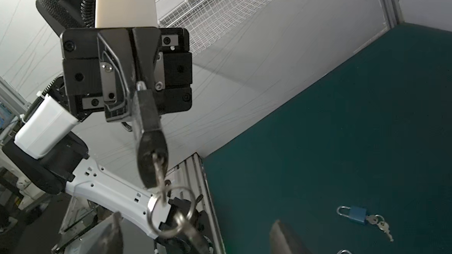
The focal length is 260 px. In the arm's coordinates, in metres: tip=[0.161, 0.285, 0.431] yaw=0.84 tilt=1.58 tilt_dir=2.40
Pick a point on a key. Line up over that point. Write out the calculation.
Key: at (159, 174)
Spot straight below the gripper: below the picture
Error right in the picture ~ -0.007 m
Error up in the picture ~ 0.019 m
Picture right, in the arm's axes = (cos(yaw), sin(yaw)) = (cos(0.84), sin(0.84)) = (0.667, 0.745)
Picture up, in the arm's axes = (-sin(yaw), cos(yaw)) = (-0.745, 0.667)
Move = error right * picture right + error up * picture up = -0.007 * (0.667, 0.745) + 0.019 * (-0.745, 0.667) = (-0.019, 0.007) m
New position = tip + move = (0.161, 0.285) + (-0.019, 0.007) = (0.142, 0.292) m
Length of the move = sqrt((-0.019)**2 + 0.007**2) = 0.02025 m
Lined up already (within 0.02 m)? 0.02025 >= 0.02, so no
